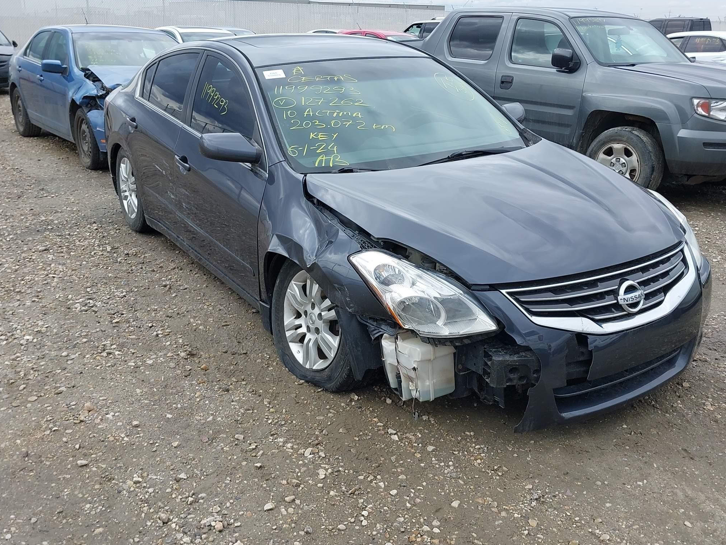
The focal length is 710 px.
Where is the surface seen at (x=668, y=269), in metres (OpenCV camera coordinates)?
(1.37, -0.01, 3.23)

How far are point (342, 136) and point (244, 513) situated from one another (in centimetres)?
200

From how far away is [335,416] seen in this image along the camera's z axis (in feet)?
11.1

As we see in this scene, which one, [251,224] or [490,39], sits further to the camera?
[490,39]

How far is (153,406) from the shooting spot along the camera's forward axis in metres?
3.50

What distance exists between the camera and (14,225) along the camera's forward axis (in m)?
6.40

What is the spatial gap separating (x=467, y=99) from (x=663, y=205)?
1.37 m

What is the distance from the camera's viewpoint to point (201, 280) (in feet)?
16.7

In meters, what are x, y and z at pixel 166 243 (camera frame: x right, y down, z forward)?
(-1.63, -0.24, 5.90)

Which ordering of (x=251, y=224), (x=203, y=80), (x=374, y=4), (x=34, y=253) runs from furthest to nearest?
1. (x=374, y=4)
2. (x=34, y=253)
3. (x=203, y=80)
4. (x=251, y=224)

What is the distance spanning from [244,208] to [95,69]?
5.35 m

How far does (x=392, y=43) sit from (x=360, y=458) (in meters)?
3.00

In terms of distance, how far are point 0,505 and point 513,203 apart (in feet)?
8.20

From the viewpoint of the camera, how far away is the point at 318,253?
3.24 meters

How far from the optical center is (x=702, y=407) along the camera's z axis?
11.4 ft

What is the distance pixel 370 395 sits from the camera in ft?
11.6

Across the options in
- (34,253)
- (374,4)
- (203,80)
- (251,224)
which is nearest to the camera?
(251,224)

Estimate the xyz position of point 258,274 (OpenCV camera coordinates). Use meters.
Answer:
(-0.56, 0.01, 3.82)

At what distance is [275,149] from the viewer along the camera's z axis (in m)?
3.73

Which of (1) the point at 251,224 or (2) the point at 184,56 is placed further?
(2) the point at 184,56

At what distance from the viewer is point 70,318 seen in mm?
4488

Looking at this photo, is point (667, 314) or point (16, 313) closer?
point (667, 314)

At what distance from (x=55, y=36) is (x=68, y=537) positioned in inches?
316
